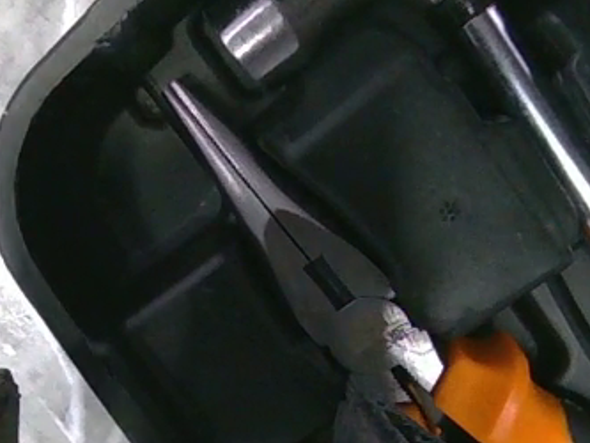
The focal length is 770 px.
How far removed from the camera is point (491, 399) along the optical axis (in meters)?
0.14

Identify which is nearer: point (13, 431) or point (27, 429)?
point (13, 431)

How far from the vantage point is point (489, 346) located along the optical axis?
0.15m

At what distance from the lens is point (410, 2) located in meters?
0.13

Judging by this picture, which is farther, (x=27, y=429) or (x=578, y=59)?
(x=27, y=429)

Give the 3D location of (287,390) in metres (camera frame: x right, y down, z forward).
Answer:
(-0.001, 0.031, 0.140)

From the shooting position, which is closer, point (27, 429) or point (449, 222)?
point (449, 222)

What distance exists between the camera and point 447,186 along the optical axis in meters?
0.13

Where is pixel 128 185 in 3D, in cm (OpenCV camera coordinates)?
(-3.2, -0.7, 14.7)

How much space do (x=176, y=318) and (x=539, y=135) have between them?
2.74 inches

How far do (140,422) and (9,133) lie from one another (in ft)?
0.18

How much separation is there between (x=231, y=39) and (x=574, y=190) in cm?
6.5

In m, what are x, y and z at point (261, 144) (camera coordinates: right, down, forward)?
(-0.006, -0.013, 0.136)

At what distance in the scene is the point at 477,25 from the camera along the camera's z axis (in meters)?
0.13

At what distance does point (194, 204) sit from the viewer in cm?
14.8

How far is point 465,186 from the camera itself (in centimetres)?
13.4

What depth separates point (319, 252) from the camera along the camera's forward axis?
5.47 inches

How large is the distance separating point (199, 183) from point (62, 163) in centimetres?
2.7

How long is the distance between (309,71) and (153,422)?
0.216 feet

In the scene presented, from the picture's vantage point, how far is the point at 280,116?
0.13 m
